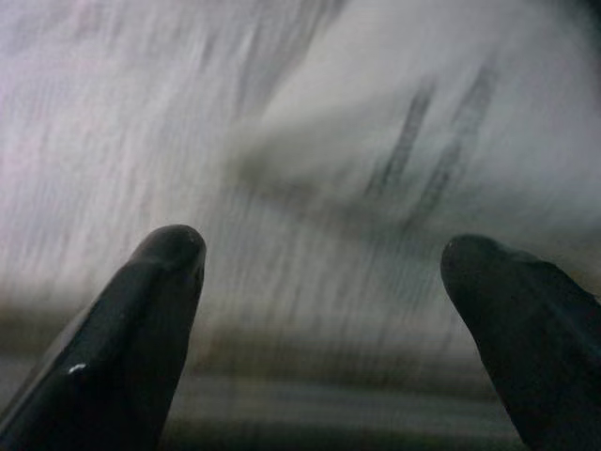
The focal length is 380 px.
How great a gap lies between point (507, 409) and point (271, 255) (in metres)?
0.247

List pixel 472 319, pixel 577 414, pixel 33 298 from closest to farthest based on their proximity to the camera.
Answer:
pixel 577 414
pixel 472 319
pixel 33 298

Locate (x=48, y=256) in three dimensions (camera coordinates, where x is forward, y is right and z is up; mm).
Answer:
(275, -188, -22)

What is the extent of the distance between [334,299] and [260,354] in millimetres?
70

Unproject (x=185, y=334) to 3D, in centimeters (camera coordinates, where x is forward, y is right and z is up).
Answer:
(8.8, -2.8, -2.5)

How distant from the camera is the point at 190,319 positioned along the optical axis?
0.300ft

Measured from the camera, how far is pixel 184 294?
8.3cm

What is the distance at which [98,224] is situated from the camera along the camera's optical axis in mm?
301

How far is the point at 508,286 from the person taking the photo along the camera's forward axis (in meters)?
0.077

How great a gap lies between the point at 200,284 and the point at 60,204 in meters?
0.271

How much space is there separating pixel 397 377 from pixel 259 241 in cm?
15.4

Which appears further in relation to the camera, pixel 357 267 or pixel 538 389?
pixel 357 267

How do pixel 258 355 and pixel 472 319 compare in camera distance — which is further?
pixel 258 355

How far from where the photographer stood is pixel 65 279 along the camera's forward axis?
266mm

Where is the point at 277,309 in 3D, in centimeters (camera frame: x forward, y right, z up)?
(28.4, -2.1, -6.2)

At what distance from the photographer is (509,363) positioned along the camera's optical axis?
7.6 cm

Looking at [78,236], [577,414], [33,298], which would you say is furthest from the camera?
[78,236]

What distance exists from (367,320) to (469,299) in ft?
0.692

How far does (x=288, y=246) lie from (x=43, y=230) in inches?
7.48

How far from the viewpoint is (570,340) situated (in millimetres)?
61

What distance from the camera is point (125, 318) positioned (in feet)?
0.203

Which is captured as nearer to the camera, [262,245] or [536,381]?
[536,381]

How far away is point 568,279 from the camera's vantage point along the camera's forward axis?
2.80 inches
